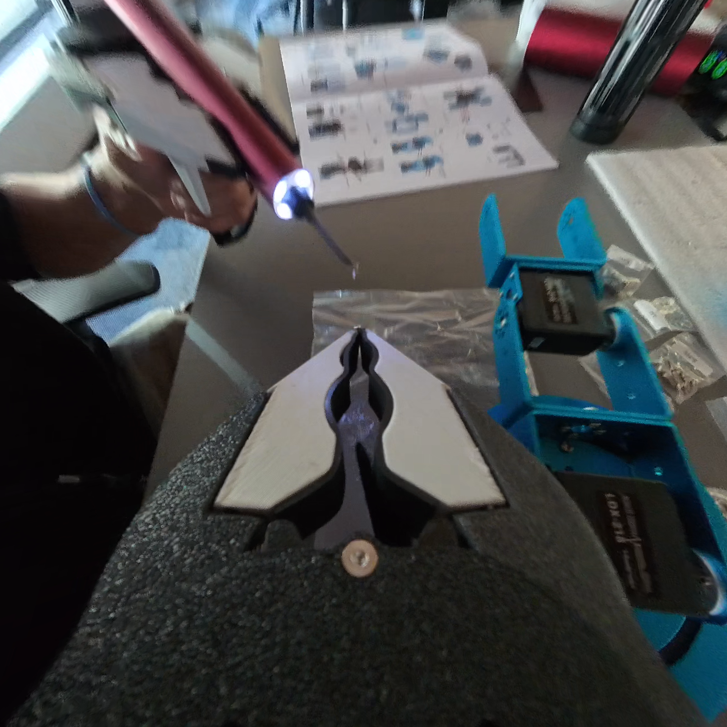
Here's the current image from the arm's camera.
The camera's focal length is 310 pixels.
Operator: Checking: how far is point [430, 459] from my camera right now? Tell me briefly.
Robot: 2.9 inches, roughly.
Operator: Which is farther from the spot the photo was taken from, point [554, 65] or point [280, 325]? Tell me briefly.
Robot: Probably point [554, 65].
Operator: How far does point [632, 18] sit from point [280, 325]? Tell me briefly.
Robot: Just about 17.5 inches.
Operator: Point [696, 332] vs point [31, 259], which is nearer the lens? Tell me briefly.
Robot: point [696, 332]
